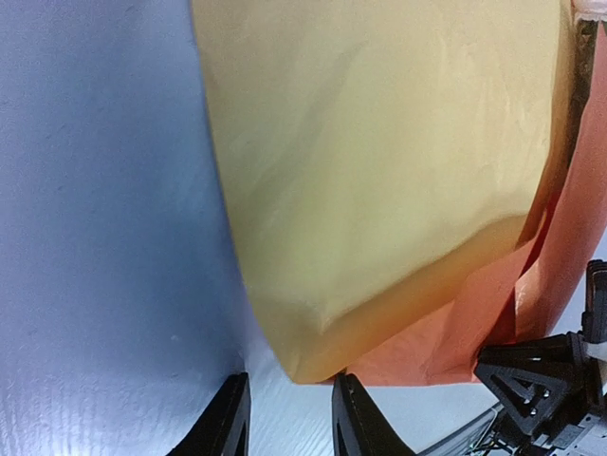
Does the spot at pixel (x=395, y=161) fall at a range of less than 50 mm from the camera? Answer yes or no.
no

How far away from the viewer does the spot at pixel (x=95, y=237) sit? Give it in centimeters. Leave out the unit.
6.2

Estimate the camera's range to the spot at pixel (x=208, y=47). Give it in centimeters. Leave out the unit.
6.3

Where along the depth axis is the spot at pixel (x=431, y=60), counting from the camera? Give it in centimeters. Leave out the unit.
10.0

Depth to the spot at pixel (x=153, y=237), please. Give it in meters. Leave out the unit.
0.069

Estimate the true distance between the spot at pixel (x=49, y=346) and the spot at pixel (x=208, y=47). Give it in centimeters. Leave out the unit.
8.2

